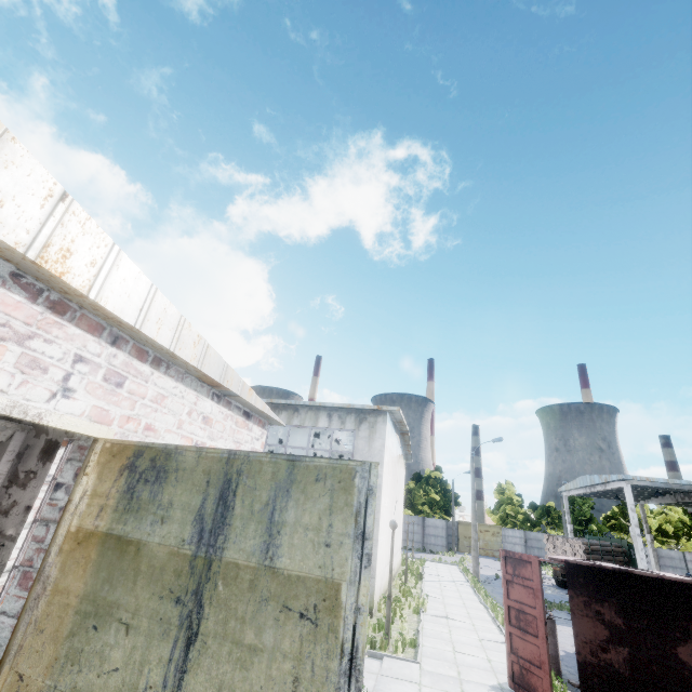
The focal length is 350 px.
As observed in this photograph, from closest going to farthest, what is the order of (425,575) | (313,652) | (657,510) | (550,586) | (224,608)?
1. (313,652)
2. (224,608)
3. (425,575)
4. (550,586)
5. (657,510)

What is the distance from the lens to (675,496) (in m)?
30.6

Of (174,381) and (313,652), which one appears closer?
(313,652)

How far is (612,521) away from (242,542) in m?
60.9

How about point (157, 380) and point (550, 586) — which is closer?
point (157, 380)

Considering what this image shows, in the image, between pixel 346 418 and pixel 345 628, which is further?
pixel 346 418

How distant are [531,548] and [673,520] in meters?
21.2

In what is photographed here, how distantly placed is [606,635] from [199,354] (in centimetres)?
1179

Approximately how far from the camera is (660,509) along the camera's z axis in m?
48.1

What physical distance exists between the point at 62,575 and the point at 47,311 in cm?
214

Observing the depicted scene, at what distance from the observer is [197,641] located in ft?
7.52

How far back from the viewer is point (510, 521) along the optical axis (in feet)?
181

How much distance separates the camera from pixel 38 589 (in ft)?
9.15

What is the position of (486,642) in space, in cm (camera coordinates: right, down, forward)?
(488, 1033, 1205)

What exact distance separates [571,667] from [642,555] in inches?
755

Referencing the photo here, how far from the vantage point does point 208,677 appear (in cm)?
219

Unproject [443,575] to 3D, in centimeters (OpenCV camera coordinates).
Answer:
(713, 1675, 2522)

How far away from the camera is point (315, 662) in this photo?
6.76 feet

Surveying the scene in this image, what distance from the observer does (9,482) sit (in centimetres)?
716

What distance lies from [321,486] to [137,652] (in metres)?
1.66

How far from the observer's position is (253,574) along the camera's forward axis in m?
2.37

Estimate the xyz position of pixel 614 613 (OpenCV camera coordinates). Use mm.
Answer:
(6759, 6731, 8703)

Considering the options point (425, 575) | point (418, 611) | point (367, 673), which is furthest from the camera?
point (425, 575)
